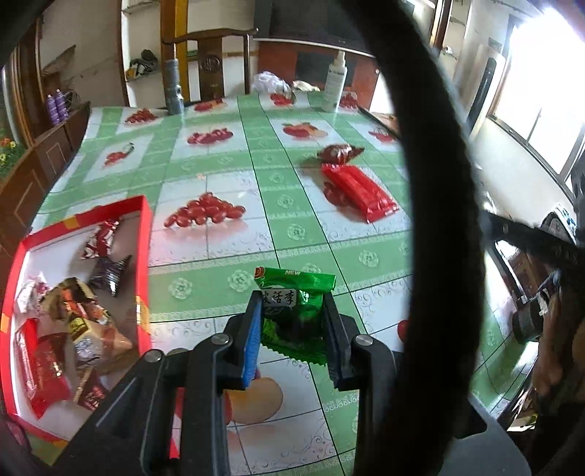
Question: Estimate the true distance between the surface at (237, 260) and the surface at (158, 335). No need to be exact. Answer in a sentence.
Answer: It comes to 105 millimeters.

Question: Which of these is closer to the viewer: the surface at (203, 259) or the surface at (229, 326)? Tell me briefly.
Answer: the surface at (229, 326)

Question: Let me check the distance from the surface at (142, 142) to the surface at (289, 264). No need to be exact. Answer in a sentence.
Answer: It's about 402 millimeters.

